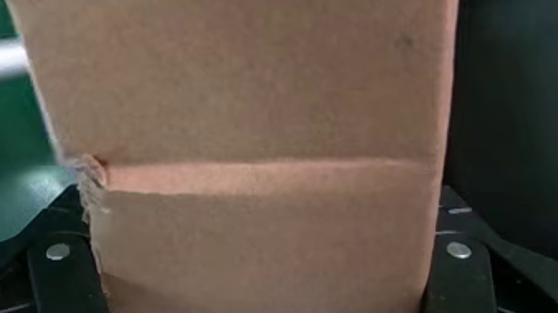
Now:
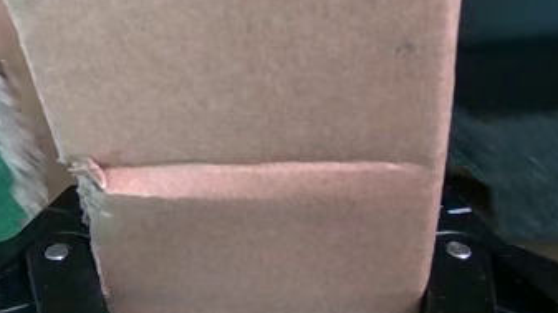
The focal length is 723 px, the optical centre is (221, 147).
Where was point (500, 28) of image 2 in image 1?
out of view
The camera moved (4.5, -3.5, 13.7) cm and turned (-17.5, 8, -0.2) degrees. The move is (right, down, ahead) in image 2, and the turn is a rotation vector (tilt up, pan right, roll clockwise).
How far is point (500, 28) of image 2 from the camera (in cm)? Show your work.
Same point in image 1: out of view, so can't triangulate
Depth ≈ 43.3 cm
